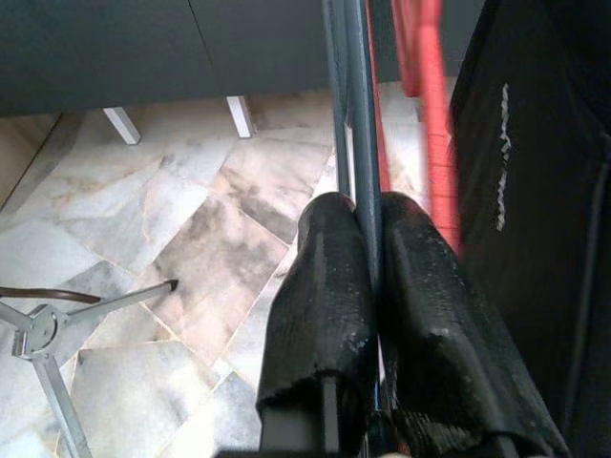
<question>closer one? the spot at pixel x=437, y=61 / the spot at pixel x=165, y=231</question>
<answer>the spot at pixel x=437, y=61</answer>
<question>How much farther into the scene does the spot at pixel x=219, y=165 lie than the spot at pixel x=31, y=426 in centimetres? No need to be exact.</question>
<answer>35 centimetres</answer>
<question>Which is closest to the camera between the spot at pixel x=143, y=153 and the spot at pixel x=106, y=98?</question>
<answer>the spot at pixel x=106, y=98</answer>
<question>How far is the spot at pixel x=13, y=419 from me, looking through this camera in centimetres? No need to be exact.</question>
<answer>81 centimetres</answer>
